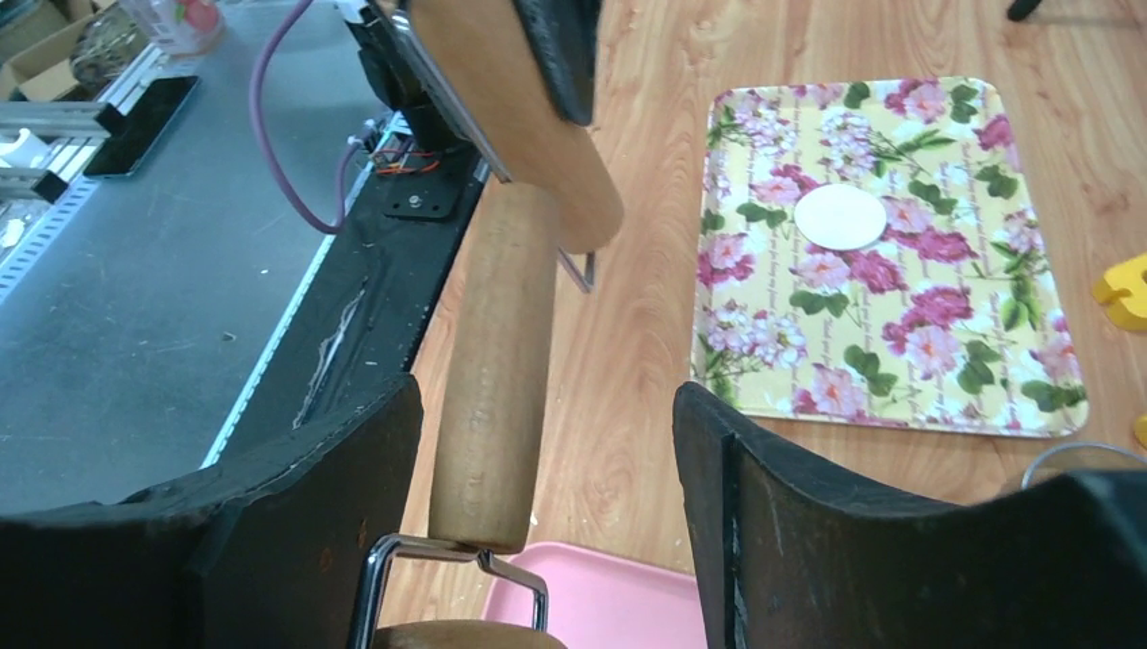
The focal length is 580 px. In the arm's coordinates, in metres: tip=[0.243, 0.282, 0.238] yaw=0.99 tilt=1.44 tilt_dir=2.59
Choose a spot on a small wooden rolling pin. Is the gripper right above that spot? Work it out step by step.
Small wooden rolling pin: at (547, 210)
Spot straight below the gripper: (544, 391)
Offset right in the picture: about 0.004 m
Offset up in the picture: about 0.040 m
Picture right, in the arm's axes = (cos(yaw), sin(yaw)) = (cos(0.99), sin(0.99)) = (0.549, 0.836)
Picture up, in the arm's axes = (-sin(yaw), cos(yaw)) = (-0.836, 0.549)
Move = offset right * picture right + offset up * picture up = 0.004 * (0.549, 0.836) + 0.040 * (-0.836, 0.549) = (-0.031, 0.025) m
Target = tip + move = (0.243, 0.282) + (-0.031, 0.025) = (0.212, 0.307) m
Length of the move = sqrt((-0.031)^2 + 0.025^2) = 0.040 m
Lined up (within 0.02 m)? 0.040 >= 0.02, so no
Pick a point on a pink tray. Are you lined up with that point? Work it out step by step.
Pink tray: at (622, 602)
Spot straight below the gripper: (544, 391)
Offset right in the picture: about 0.000 m
Offset up in the picture: about -0.026 m
Picture right, in the arm's axes = (cos(yaw), sin(yaw)) = (cos(0.99), sin(0.99)) = (0.549, 0.836)
Picture up, in the arm's axes = (-sin(yaw), cos(yaw)) = (-0.836, 0.549)
Move = offset right * picture right + offset up * picture up = 0.000 * (0.549, 0.836) + (-0.026) * (-0.836, 0.549) = (0.022, -0.014) m
Target = tip + move = (0.243, 0.282) + (0.022, -0.014) = (0.265, 0.268) m
Length of the move = sqrt(0.022^2 + (-0.014)^2) = 0.026 m
Lined up (within 0.02 m)? 0.026 >= 0.02, so no
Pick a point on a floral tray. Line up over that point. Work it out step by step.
Floral tray: at (901, 331)
Spot straight below the gripper: (544, 391)
Offset right in the picture: about 0.186 m
Offset up in the picture: about 0.125 m
Picture right, in the arm's axes = (cos(yaw), sin(yaw)) = (cos(0.99), sin(0.99)) = (0.549, 0.836)
Picture up, in the arm's axes = (-sin(yaw), cos(yaw)) = (-0.836, 0.549)
Move = offset right * picture right + offset up * picture up = 0.186 * (0.549, 0.836) + 0.125 * (-0.836, 0.549) = (-0.002, 0.224) m
Target = tip + move = (0.243, 0.282) + (-0.002, 0.224) = (0.241, 0.506) m
Length of the move = sqrt((-0.002)^2 + 0.224^2) = 0.224 m
Lined up to begin with (within 0.02 m)? 0.224 >= 0.02, so no
